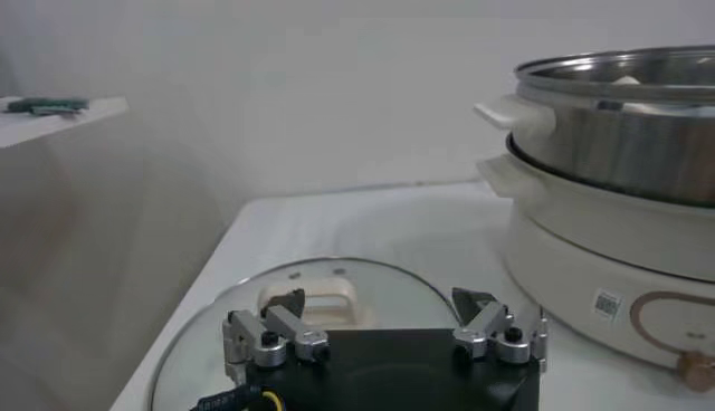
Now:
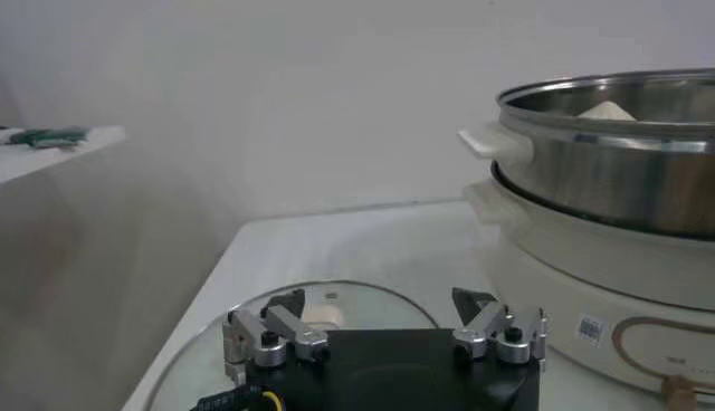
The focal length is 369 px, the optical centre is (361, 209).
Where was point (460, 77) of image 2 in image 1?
[471, 55]
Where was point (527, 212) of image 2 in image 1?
[546, 186]
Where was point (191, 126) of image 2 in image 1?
[195, 100]
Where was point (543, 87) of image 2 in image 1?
[562, 62]
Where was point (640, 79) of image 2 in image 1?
[663, 55]
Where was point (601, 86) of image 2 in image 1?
[622, 62]
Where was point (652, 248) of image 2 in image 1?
[679, 220]
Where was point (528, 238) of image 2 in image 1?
[545, 213]
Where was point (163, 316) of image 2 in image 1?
[164, 294]
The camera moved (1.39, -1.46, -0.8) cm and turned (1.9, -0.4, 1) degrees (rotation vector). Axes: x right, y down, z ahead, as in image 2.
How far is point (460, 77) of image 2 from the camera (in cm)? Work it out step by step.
In image 1: (471, 55)
Lens distortion: small
Corrected for the turn = (471, 55) rotated by (-1.9, 0.4, -1) degrees = (470, 67)
Disparity in x = 470 − 460 = 10 px
Pixels from centre = 470 − 361 = 109 px
Depth = (focal length × move right − pixels from centre × move ahead) / disparity = (369 × 1.39 − 109 × (-0.8)) / 10 = (512.91 − (-87.2)) / 10 = 600.11 / 10 = 60.0 cm
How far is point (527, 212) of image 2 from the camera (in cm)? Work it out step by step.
In image 1: (546, 186)
Lens distortion: small
Corrected for the turn = (546, 186) rotated by (-1.9, 0.4, -1) degrees = (549, 195)
Disparity in x = 549 − 527 = 22 px
Pixels from centre = 549 − 361 = 188 px
Depth = (focal length × move right − pixels from centre × move ahead) / disparity = (369 × 1.39 − 188 × (-0.8)) / 22 = (512.91 − (-150.4)) / 22 = 663.31 / 22 = 30.2 cm
